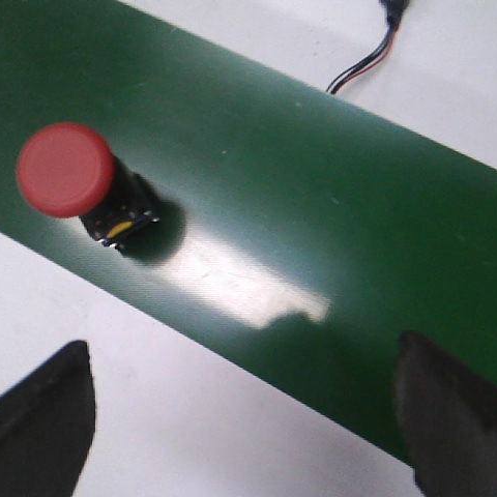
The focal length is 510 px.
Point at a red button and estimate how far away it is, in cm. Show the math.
Pixel: (65, 168)
Endpoints: (17, 169), (113, 169)
Apparent span = 113 - 17 = 96 px
Actual span ≈ 3.5 cm
Distance = focal length × actual span / apparent span = 510 × 3.5 / 96 = 18.6 cm
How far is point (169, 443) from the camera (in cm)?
31.6
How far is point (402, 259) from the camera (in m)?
0.252
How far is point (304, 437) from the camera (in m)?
0.311
